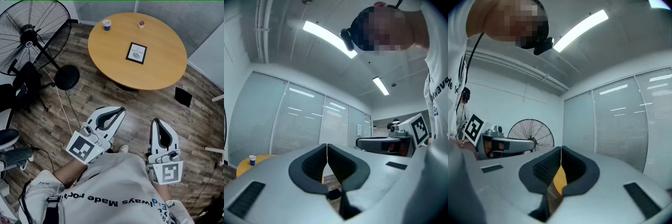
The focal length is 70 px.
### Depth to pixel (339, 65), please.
approx. 7.4 feet

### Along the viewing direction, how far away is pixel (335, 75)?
approx. 8.3 feet

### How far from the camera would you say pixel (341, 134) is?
approx. 7.0 feet

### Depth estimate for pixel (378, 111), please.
approx. 12.3 feet

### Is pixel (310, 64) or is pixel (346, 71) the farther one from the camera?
pixel (346, 71)

